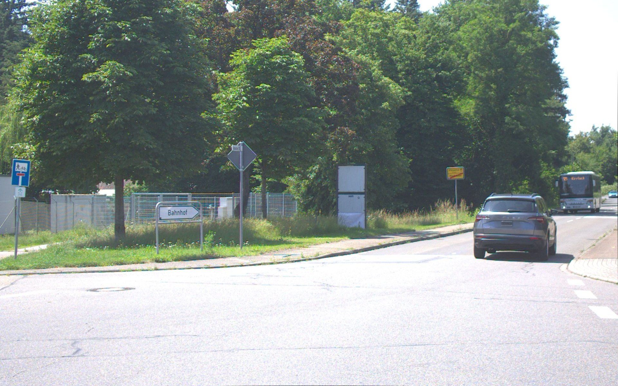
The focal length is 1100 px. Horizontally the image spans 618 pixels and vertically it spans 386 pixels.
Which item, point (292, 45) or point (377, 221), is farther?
point (377, 221)

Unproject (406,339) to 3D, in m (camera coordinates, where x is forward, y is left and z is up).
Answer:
(11.15, -1.00, -1.51)

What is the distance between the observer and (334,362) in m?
9.63

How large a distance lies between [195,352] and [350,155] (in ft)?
123

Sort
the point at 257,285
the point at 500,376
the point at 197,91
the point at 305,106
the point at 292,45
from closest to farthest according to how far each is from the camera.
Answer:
the point at 500,376
the point at 257,285
the point at 197,91
the point at 292,45
the point at 305,106

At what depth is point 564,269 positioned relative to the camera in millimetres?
23392

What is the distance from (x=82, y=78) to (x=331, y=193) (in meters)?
27.4

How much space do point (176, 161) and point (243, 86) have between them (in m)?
5.21

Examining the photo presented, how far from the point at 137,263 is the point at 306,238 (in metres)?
10.1

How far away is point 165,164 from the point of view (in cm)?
3383

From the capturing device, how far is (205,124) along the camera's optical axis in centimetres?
3489

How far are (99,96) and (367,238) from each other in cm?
962

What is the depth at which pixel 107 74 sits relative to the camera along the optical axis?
31946mm

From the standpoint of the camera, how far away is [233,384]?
8408mm

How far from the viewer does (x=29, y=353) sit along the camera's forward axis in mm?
10189

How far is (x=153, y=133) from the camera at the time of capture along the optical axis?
1272 inches

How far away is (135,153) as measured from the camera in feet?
106

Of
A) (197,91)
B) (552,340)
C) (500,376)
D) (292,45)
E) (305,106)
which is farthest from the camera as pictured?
(305,106)

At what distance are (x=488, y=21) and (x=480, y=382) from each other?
241ft

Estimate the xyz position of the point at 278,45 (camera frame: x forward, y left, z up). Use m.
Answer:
(38.62, 0.99, 5.01)

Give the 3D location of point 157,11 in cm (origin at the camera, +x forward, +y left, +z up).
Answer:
(3359, 456, 538)

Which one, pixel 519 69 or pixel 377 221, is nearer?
pixel 377 221
